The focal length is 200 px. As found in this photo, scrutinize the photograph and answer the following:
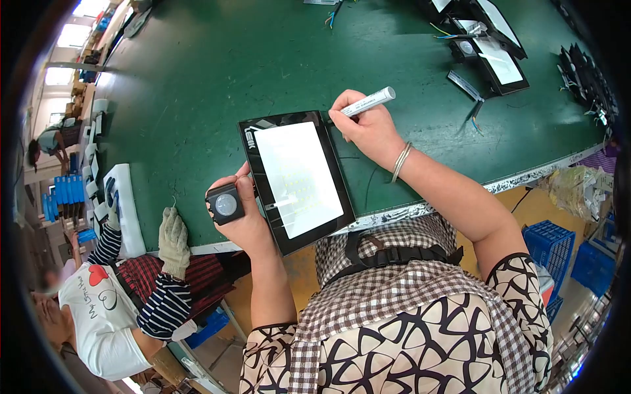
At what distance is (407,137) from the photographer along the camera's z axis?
296mm

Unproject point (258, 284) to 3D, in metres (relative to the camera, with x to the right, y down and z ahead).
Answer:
(-0.096, 0.132, 0.273)

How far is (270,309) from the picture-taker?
0.929 ft

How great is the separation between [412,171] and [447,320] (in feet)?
0.62

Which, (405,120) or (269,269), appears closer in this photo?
(269,269)

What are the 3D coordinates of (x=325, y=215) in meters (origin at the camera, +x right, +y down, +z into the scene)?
(0.004, 0.027, 0.287)

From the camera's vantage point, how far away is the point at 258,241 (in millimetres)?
232

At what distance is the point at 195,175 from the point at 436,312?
19.30 inches

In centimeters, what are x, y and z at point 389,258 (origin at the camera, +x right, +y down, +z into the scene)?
(9.4, 8.6, 26.5)

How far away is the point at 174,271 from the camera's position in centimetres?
38.5

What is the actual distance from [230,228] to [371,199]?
0.22 meters

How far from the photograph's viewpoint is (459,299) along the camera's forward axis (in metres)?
0.14

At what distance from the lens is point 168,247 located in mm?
379

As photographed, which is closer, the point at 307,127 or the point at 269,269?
the point at 269,269

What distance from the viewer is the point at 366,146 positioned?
25.2 cm

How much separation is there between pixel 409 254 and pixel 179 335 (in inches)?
27.41

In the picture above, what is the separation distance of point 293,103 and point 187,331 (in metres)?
0.72

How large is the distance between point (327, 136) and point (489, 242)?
11.74 inches

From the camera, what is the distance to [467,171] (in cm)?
28.3

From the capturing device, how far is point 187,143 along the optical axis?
0.38m
